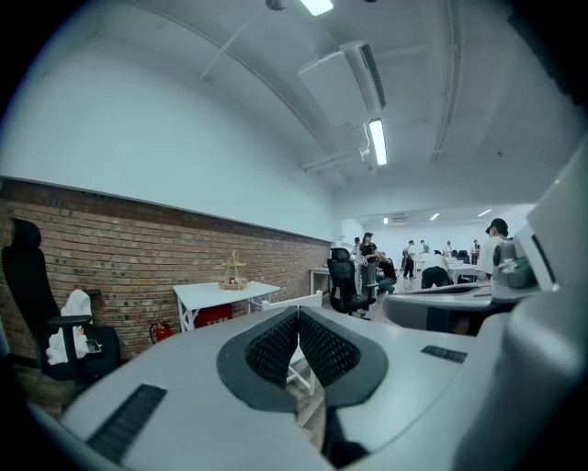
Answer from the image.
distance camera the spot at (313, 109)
Its depth is about 5.5 ft.

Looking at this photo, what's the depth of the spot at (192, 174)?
The depth is 3.4 ft.

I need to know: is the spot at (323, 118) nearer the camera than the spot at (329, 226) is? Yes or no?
Yes.

